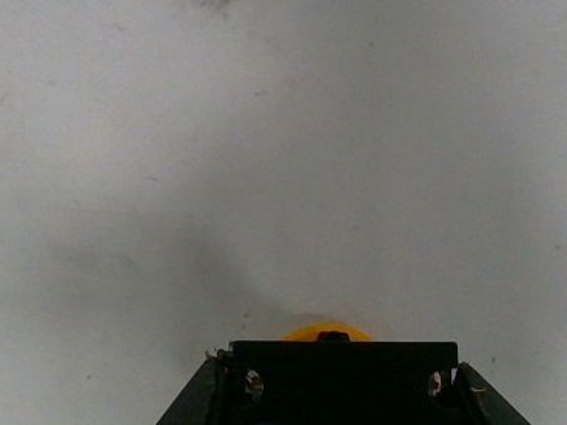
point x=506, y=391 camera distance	0.160 m
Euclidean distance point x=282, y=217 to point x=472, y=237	0.052 m
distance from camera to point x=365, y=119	0.177 m
